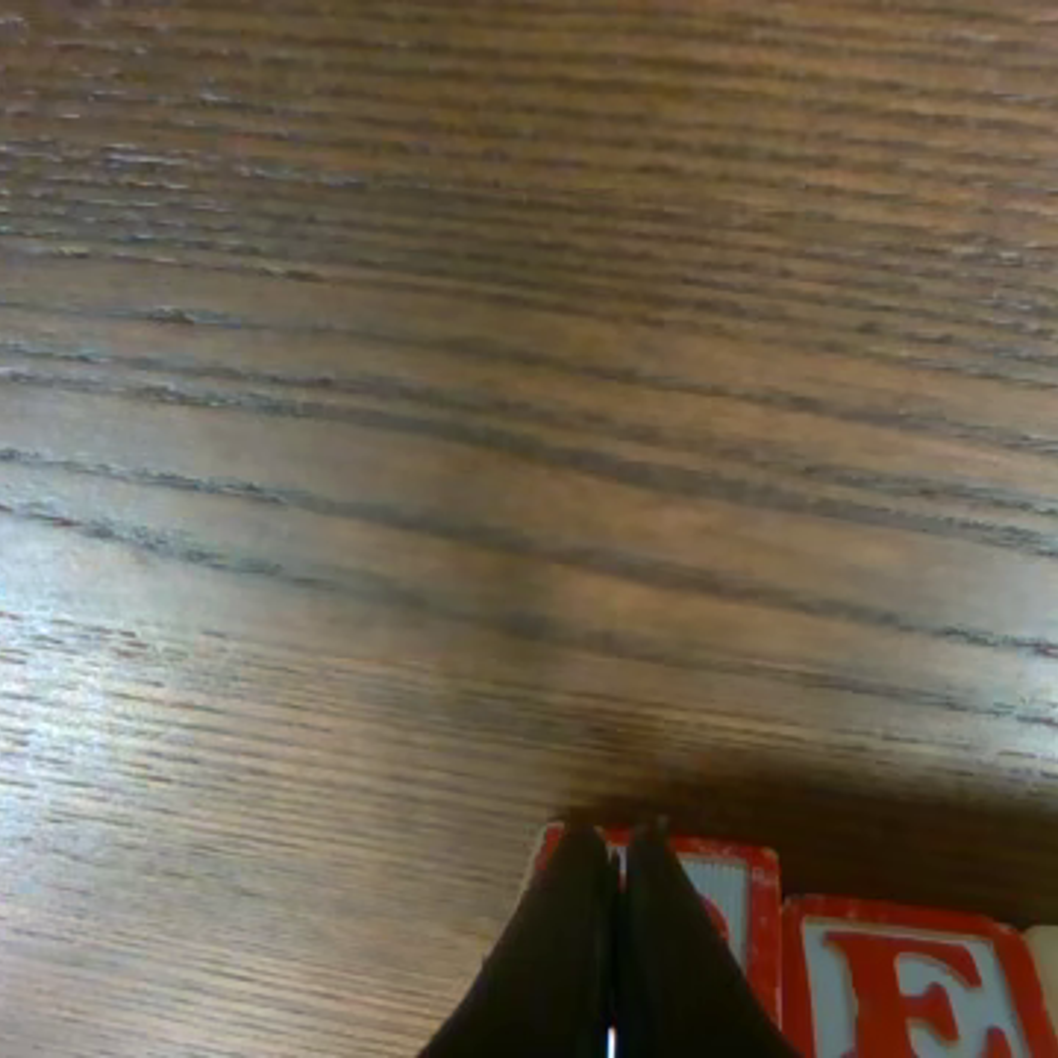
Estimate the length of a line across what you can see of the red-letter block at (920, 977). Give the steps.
Real span ≈ 2.9 cm
Opposite edges: (786, 977), (1035, 977)
Apparent span = 1035 − 786 = 249 px
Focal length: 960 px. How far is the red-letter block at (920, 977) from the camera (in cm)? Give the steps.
Depth = focal length × real span ÷ apparent span = 960 × 2.9 ÷ 249 = 11.2 cm
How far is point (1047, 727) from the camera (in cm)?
10.7
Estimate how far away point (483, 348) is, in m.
0.101
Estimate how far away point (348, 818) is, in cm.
12.6
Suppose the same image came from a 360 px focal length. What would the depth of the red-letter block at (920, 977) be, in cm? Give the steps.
Depth = focal length × real span ÷ apparent span = 360 × 2.9 ÷ 249 = 4.2 cm
